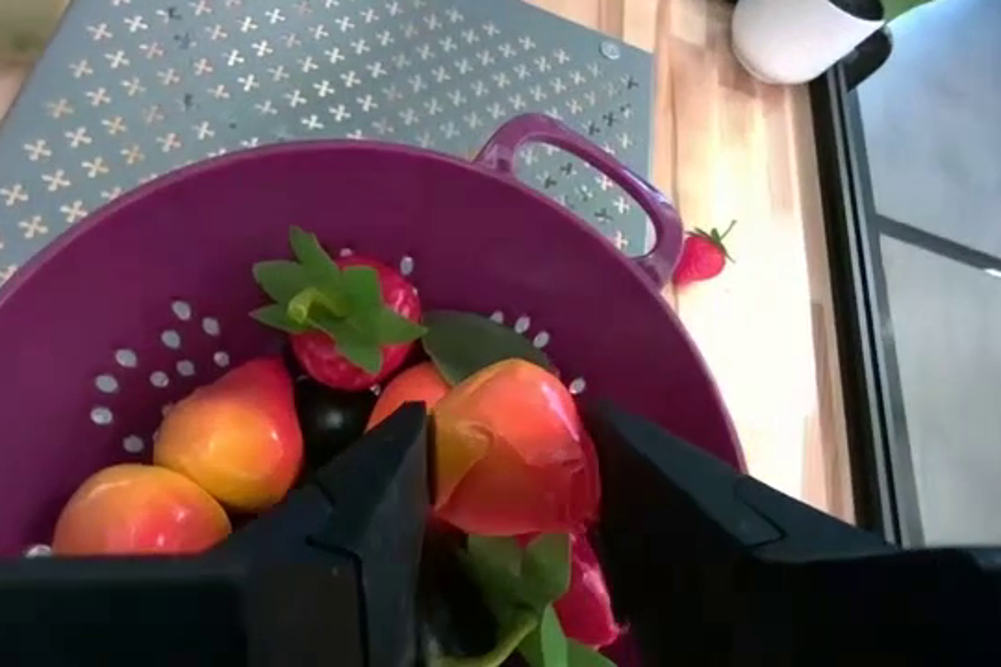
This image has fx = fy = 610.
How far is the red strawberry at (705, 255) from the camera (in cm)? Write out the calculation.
Actual size ≈ 3.2 cm
Edges: (699, 229), (710, 276)
Size in the image = √((710 − 699)² + (276 − 229)²) = 48 px
Distance from the camera = focal length × actual size / size in the image = 610 × 3.2 / 48 = 40.7 cm
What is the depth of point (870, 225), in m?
1.891
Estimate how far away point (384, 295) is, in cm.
13.3
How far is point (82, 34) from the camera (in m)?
0.189
